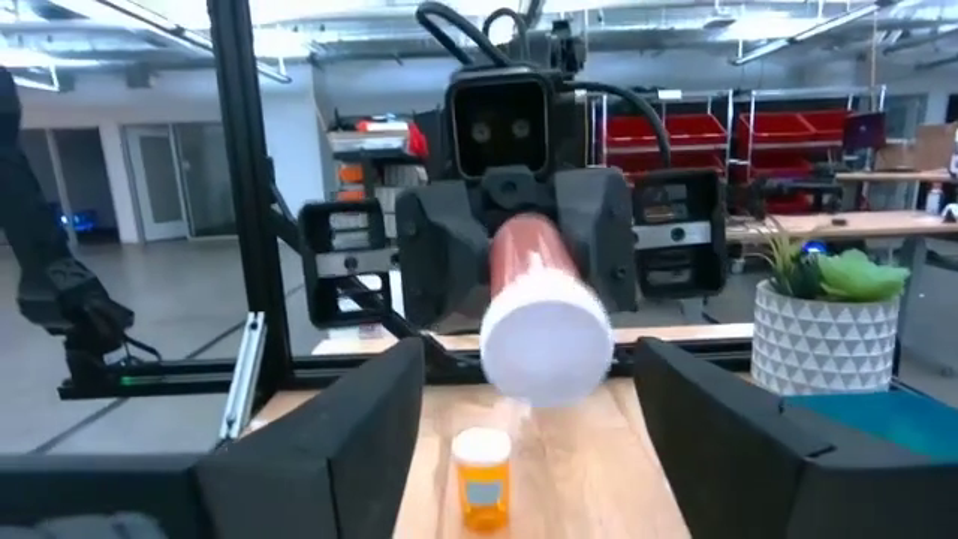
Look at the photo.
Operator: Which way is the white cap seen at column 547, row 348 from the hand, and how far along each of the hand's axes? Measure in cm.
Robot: Shift 0.2 cm right, 0.9 cm up and 1.4 cm back.
